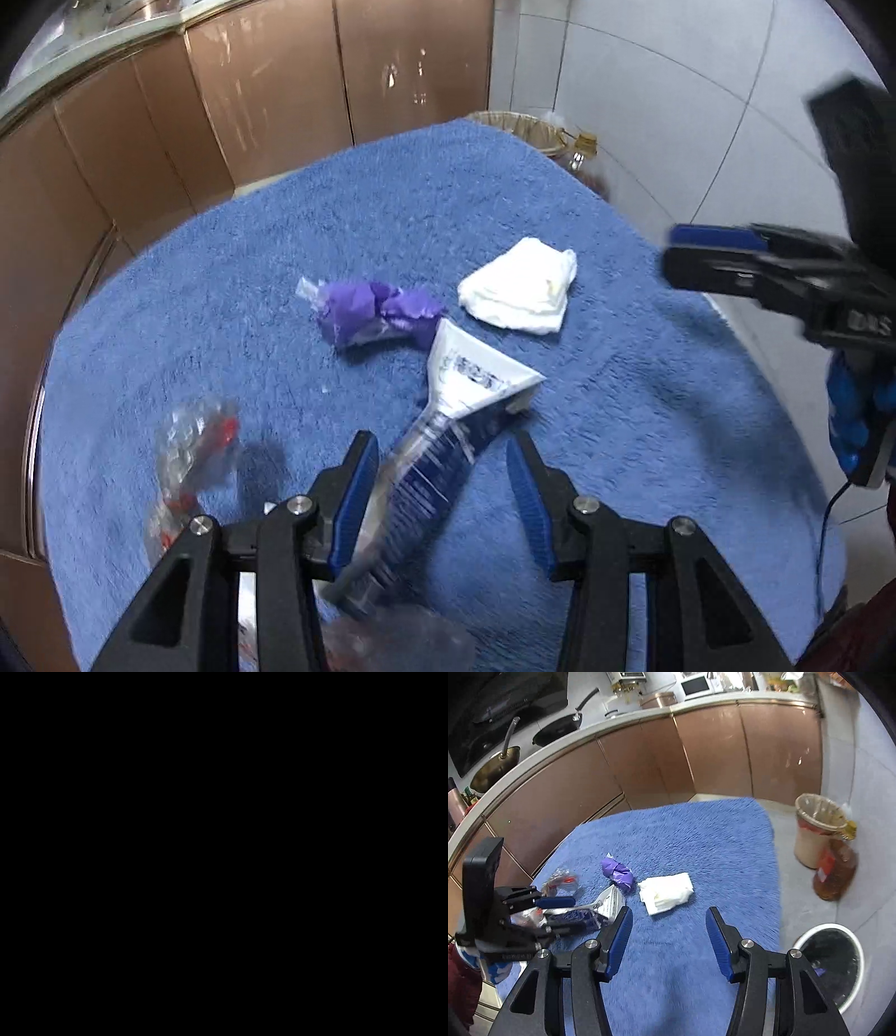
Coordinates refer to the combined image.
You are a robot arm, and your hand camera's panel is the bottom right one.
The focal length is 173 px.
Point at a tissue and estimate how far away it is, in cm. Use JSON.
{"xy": [666, 893], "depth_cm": 20.8}
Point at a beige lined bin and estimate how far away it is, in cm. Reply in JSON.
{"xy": [814, 832], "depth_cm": 48.9}
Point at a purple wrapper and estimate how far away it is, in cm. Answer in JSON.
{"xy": [617, 873], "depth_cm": 24.7}
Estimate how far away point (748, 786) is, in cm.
94.9
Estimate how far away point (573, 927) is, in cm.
17.0
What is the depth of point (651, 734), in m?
0.763
